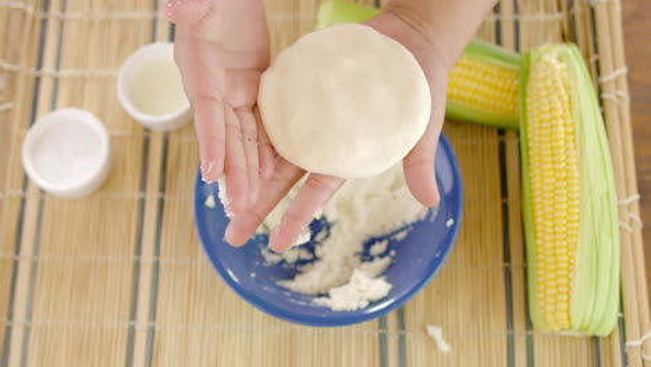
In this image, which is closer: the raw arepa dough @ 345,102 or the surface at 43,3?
the raw arepa dough @ 345,102

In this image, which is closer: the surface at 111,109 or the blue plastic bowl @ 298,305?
the blue plastic bowl @ 298,305

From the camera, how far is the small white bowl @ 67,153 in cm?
66.7 cm

